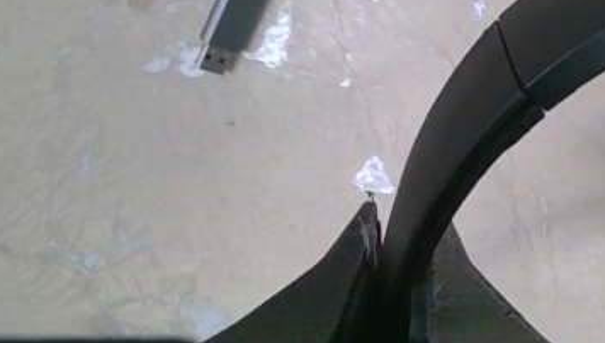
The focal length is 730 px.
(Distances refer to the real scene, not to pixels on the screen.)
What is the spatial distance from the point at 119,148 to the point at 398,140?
0.128 m

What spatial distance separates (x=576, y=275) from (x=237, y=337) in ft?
0.795

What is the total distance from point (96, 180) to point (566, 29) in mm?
302

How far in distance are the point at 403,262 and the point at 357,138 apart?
21.2 cm

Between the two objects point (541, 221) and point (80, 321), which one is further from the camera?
point (80, 321)

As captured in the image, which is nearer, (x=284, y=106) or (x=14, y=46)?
(x=284, y=106)

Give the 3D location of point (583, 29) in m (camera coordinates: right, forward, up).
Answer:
(0.033, 0.080, 0.016)

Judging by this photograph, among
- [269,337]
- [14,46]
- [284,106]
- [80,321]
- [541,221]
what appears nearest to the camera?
[269,337]

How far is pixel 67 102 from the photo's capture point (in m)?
0.352

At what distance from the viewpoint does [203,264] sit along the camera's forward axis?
35.3 cm

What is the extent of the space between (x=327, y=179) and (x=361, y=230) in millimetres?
190

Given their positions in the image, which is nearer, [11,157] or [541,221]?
[541,221]

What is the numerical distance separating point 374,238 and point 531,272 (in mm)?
197

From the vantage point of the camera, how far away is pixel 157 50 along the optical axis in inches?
12.98

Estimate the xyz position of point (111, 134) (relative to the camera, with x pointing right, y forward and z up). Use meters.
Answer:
(-0.083, 0.349, 0.017)

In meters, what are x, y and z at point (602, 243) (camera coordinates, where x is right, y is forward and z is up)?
(0.123, 0.288, -0.031)

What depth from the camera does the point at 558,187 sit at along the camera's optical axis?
0.288 m

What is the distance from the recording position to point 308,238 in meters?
0.332

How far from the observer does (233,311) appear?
1.164 ft

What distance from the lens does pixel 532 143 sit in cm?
28.6

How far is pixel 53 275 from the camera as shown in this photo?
38.1 centimetres

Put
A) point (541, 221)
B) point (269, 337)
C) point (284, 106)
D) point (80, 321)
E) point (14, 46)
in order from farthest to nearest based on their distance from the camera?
point (80, 321)
point (14, 46)
point (284, 106)
point (541, 221)
point (269, 337)

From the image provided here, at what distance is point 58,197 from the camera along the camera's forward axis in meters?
0.368
